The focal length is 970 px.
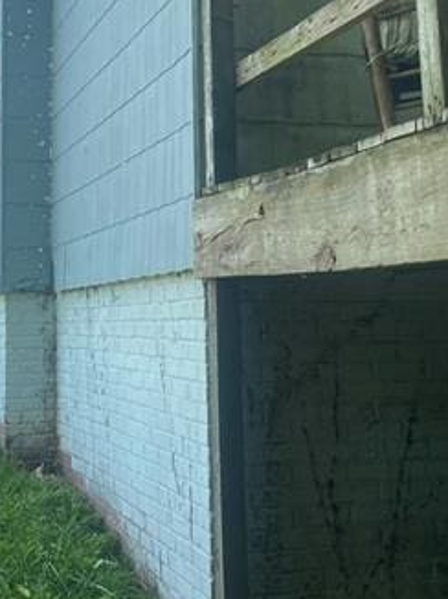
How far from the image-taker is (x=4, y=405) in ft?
22.4

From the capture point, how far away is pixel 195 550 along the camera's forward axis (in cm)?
403

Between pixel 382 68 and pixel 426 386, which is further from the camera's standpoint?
pixel 426 386

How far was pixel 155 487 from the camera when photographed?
459 centimetres

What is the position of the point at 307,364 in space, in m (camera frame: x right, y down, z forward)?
(0.32, 0.24, 3.88)

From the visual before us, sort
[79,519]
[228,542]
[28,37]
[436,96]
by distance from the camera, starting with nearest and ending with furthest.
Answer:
[436,96] < [228,542] < [79,519] < [28,37]

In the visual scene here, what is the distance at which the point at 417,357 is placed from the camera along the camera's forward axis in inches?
159

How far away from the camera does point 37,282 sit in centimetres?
677

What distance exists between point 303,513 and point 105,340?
1966 mm

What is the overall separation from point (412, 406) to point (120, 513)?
6.03ft

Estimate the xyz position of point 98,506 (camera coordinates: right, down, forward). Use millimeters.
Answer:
(-711, 1143, 5602)

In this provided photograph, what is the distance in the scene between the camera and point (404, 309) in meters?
4.03

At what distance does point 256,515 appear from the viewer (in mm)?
3791

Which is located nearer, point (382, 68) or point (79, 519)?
point (382, 68)

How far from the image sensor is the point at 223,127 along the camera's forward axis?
359cm

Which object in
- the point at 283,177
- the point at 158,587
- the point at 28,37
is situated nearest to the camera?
the point at 283,177

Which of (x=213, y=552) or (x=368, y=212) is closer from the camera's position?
(x=368, y=212)

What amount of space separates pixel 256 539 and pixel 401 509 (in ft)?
2.01

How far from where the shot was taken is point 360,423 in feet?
13.0

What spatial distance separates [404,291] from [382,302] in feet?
0.34

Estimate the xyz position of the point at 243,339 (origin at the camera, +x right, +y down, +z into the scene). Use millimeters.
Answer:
(70, 145, 3813)

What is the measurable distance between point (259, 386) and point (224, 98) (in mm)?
1103

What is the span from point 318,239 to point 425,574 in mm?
1872
